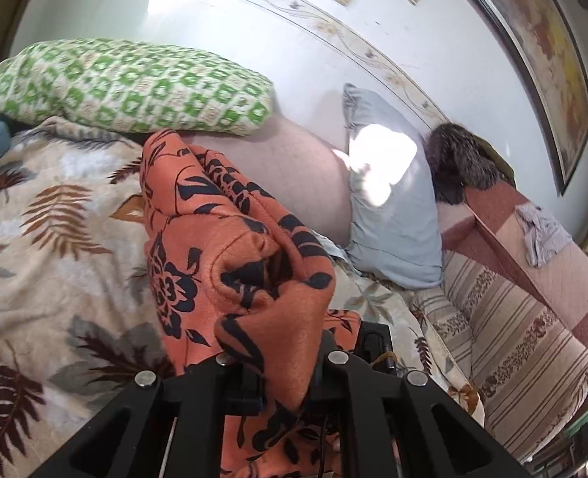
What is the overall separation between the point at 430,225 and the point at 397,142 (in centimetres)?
25.8

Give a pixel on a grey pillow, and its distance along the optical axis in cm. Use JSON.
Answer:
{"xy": [392, 213], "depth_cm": 58.0}

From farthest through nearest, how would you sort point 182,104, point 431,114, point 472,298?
point 431,114
point 472,298
point 182,104

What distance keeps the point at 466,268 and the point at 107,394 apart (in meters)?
0.93

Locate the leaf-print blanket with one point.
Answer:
(24, 268)

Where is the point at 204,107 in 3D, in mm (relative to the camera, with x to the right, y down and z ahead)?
(-159, -241, 410)

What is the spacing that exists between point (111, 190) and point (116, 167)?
0.08 meters

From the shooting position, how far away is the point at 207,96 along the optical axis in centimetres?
40.2

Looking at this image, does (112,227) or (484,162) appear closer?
(112,227)

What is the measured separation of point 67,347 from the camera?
0.16 metres

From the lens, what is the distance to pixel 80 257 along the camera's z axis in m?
0.23

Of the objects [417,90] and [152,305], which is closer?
[152,305]

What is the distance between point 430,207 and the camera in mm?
724

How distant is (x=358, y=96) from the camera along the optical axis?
66.9cm

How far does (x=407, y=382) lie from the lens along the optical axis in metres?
0.07

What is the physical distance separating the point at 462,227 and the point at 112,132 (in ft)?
3.38

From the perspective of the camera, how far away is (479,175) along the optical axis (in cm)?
73.8

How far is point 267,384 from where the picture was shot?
74 mm

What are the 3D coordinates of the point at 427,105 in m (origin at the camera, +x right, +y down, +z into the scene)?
(0.518, -0.505, 0.804)

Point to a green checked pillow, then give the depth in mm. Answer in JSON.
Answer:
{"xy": [130, 86], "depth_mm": 328}
